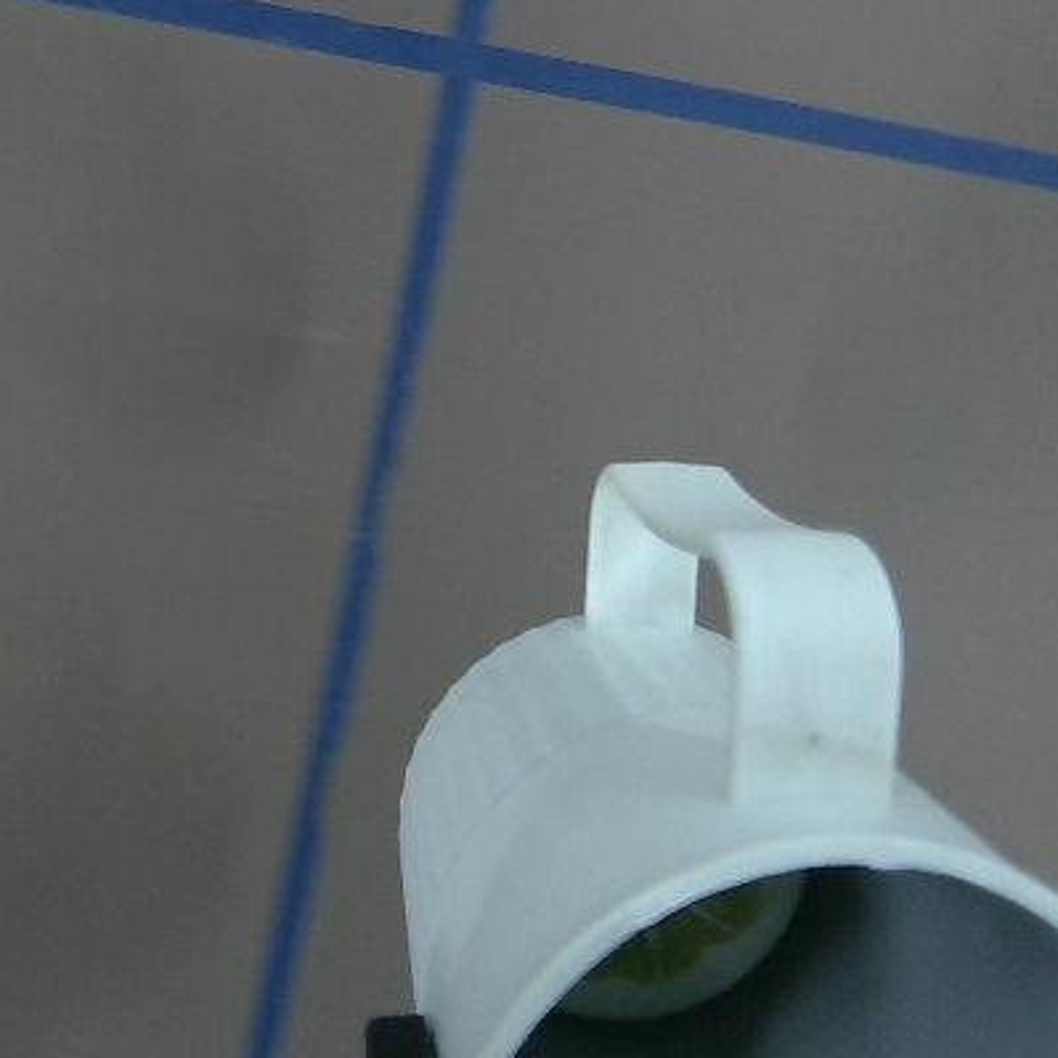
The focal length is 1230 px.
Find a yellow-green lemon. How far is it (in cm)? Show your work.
Location: (688, 963)
Opposite edges: (577, 1014), (800, 903)
Size in pixels = √((800 − 577)² + (1014 − 903)²) = 249 px
Physical size ≈ 4.0 cm
Depth = focal length × physical size / size in pixels = 1230 × 4.0 / 249 = 19.8 cm
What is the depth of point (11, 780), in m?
0.355
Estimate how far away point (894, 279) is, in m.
0.361
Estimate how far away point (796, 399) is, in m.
0.364
